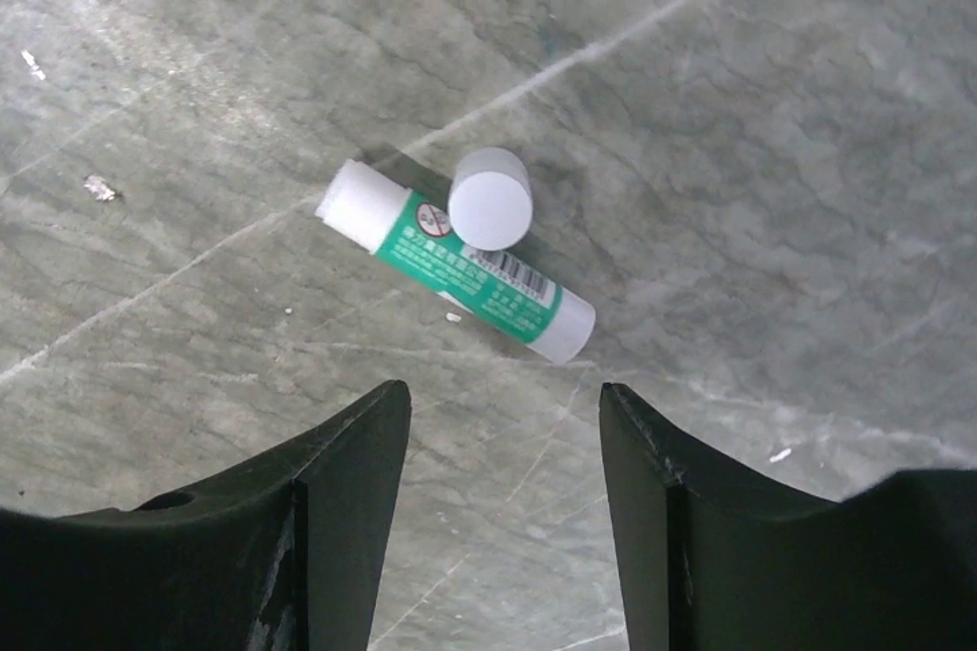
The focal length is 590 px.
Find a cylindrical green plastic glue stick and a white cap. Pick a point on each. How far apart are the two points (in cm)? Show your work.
Cylindrical green plastic glue stick: pixel (381, 216), depth ≈ 14.0 cm
White cap: pixel (489, 202), depth ≈ 13.7 cm
Difference across the image ≈ 2.6 cm
Depth difference = 14.0 − 13.7 = 0.3 cm
Total distance = √(difference across the image² + depth difference²) = √(2.6² + 0.3²) = 2.6 cm
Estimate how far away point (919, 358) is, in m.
0.193
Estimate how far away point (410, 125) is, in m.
0.147
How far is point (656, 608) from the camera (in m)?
0.085
